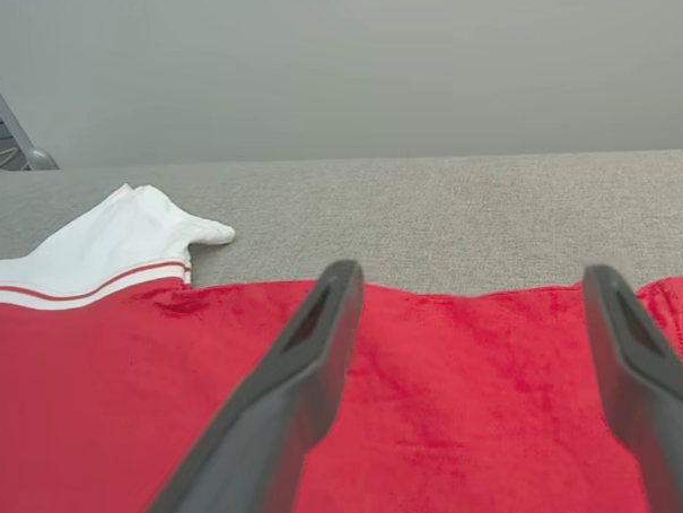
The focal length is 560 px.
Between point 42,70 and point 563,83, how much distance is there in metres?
0.67

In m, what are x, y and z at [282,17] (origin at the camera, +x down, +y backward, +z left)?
(-0.257, -0.605, 0.063)

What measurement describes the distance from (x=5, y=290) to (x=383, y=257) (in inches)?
8.84

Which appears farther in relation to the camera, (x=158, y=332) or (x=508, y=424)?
(x=158, y=332)

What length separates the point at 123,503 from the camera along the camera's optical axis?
0.24m

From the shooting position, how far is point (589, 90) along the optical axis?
0.53 meters

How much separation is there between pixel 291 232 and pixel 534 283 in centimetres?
15.9

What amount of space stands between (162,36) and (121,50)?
6.9cm

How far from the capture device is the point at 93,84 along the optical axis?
774 mm

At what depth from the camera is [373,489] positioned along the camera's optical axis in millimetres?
217

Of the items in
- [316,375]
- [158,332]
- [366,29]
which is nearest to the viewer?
[316,375]

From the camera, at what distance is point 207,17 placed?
0.64 metres

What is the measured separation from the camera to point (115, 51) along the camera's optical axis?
72.3 centimetres

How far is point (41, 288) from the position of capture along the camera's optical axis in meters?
0.36

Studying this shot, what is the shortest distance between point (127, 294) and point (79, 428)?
80 mm

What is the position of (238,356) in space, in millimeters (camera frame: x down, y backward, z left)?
(48, -285, 48)

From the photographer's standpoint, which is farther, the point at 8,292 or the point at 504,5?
the point at 504,5

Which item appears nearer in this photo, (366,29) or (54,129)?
(366,29)

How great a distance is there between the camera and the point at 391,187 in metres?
0.40

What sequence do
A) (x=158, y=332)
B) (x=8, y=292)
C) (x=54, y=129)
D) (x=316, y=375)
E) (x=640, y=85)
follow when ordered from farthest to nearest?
(x=54, y=129), (x=640, y=85), (x=8, y=292), (x=158, y=332), (x=316, y=375)

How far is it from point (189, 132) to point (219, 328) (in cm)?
52.7

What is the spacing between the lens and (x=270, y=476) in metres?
0.07

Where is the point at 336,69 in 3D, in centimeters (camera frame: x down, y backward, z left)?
(-20.9, -62.4, 0.5)
